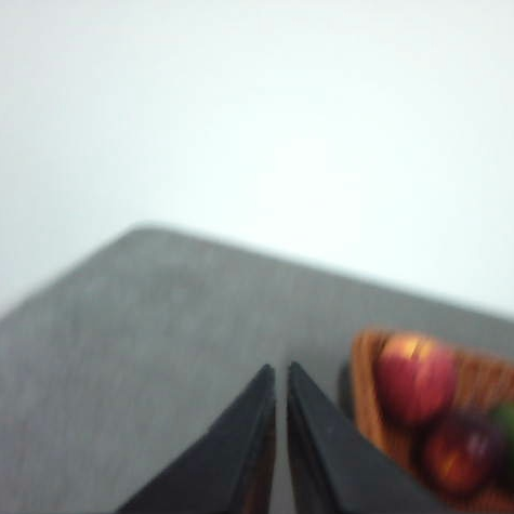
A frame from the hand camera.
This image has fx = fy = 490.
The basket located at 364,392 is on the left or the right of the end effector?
Right.
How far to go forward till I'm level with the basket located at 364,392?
8.9in.
